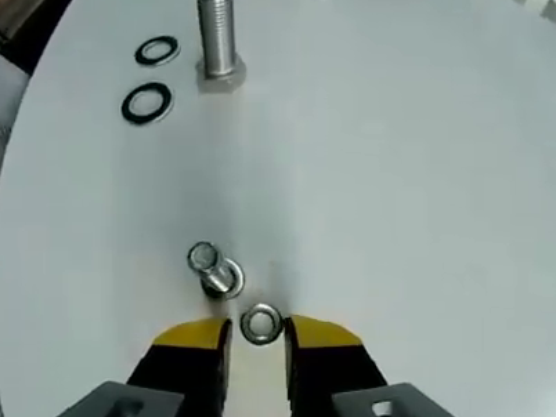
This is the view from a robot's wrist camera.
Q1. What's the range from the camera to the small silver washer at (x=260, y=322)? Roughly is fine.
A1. approx. 12 centimeters

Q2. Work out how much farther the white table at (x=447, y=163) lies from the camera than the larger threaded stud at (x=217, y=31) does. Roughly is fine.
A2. approx. 4 centimeters

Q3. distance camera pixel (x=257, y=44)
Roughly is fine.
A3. approx. 19 centimeters

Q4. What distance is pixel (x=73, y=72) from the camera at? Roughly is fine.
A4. approx. 18 centimeters

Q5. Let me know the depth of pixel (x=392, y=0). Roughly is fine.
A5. approx. 25 centimeters

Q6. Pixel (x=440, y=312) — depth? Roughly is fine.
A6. approx. 13 centimeters

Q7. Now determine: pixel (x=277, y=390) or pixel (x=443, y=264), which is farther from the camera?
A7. pixel (x=443, y=264)

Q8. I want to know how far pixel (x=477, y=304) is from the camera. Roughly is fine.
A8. approx. 14 centimeters

